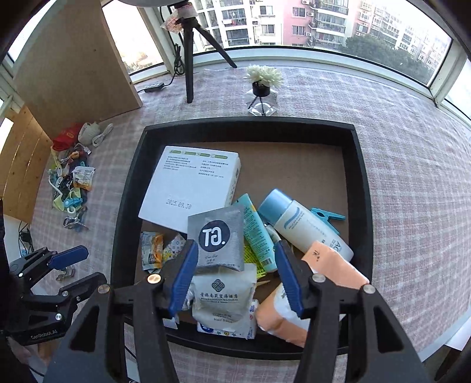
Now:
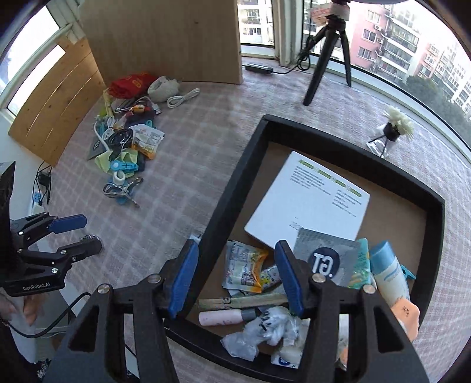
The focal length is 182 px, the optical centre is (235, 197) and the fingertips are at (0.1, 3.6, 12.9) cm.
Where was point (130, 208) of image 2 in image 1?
[83, 232]
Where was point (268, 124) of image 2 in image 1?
[147, 133]
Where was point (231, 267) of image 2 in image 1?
[143, 252]
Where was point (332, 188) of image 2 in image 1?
[197, 161]
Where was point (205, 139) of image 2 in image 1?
[119, 162]
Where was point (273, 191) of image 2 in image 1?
[152, 183]
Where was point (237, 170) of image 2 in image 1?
[128, 178]
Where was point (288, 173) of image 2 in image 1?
[162, 164]
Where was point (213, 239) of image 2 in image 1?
[123, 234]
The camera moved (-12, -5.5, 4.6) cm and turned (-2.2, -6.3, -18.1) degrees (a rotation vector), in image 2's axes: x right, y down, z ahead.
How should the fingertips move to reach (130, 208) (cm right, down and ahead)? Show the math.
Match in image 1: (83, 232)
Lens distortion: too large to triangulate
Depth by eye ≈ 27.4 cm
Right of the camera ≈ -18.1 cm
Down from the camera ≈ 1.8 cm
From the fingertips = (right, down, depth) − fingertips = (-18.1, 1.8, 27.4) − (0.1, 3.6, 12.9) = (-18.2, -1.8, 14.5) cm
Is that point where the fingertips would close? no
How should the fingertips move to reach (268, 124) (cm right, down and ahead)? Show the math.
Match in image 1: (147, 133)
Lens distortion: too large to triangulate
Depth by eye ≈ 23.0 cm
Right of the camera ≈ 4.5 cm
Down from the camera ≈ -9.9 cm
From the fingertips = (right, down, depth) − fingertips = (4.5, -9.9, 23.0) − (0.1, 3.6, 12.9) = (4.4, -13.5, 10.1) cm
Is that point where the fingertips would close? no
